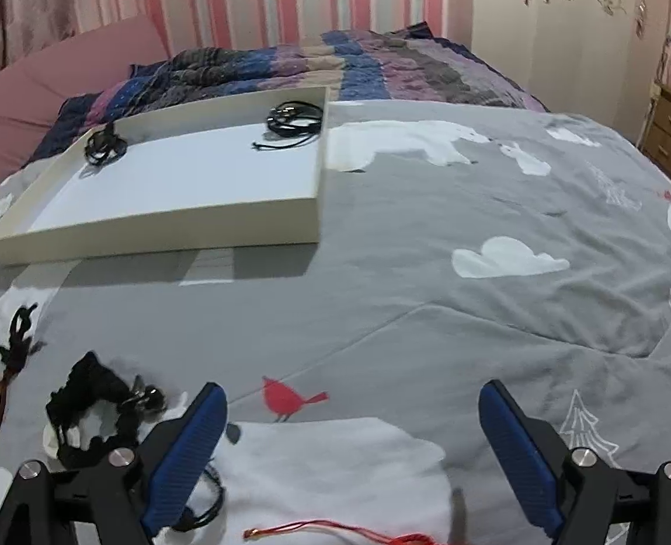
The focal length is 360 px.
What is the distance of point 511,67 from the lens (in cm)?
183.1

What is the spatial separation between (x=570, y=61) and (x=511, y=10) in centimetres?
55.3

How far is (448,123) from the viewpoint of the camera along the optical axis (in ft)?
1.183

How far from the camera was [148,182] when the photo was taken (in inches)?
12.32

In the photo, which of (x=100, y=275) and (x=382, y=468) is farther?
(x=100, y=275)

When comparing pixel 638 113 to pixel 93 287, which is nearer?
pixel 93 287

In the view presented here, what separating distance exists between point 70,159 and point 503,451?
50.9 centimetres

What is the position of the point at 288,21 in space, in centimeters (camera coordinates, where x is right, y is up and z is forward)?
(-37.6, 189.5, 222.0)

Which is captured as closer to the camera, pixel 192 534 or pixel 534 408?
pixel 192 534

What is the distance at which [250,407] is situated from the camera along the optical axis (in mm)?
153

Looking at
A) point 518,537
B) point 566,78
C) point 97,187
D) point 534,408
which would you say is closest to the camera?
point 518,537

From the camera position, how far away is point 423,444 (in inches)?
5.35

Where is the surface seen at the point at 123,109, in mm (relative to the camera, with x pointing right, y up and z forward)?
(-944, 725, 1275)

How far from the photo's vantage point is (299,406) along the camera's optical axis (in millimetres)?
153

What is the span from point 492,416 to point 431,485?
5.0cm

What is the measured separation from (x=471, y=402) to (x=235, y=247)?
0.563 feet

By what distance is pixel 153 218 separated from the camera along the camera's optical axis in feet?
0.692

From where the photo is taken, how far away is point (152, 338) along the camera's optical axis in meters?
0.183

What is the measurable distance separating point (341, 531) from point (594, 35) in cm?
278.6

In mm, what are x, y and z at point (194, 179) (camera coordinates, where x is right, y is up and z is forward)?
(-130, 86, 306)

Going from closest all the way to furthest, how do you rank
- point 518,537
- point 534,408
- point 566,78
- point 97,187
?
1. point 518,537
2. point 534,408
3. point 97,187
4. point 566,78

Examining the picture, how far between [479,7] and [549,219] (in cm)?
216.7

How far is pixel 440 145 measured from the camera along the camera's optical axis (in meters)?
0.319
